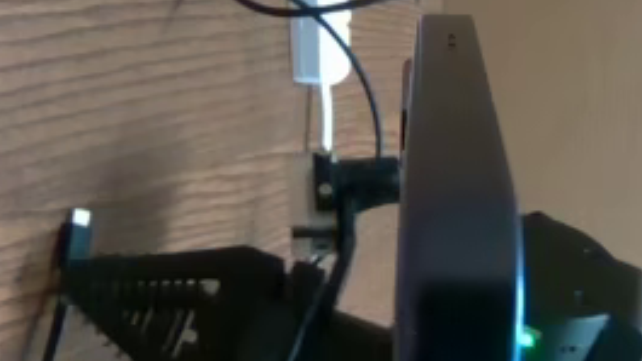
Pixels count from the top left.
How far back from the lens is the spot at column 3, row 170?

About 33.4 centimetres from the camera.

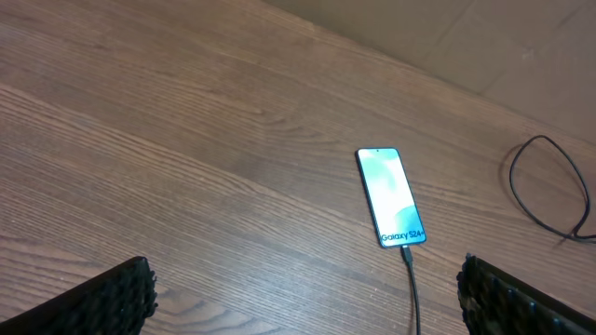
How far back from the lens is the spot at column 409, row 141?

About 52.8 centimetres from the camera.

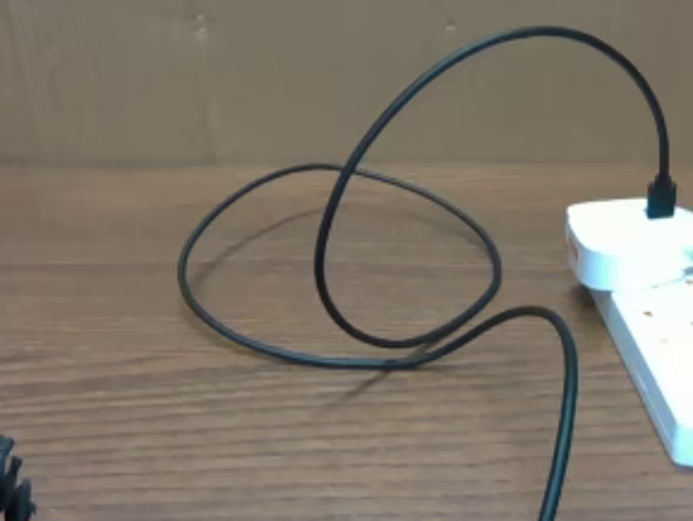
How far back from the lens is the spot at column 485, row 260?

About 49.2 centimetres from the camera.

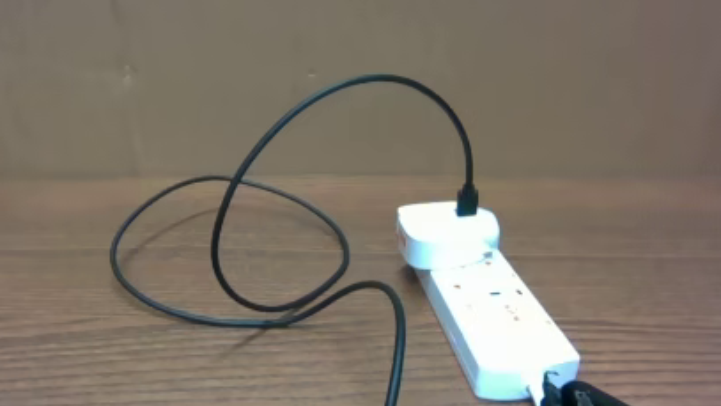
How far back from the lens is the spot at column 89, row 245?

About 47.5 centimetres from the camera.

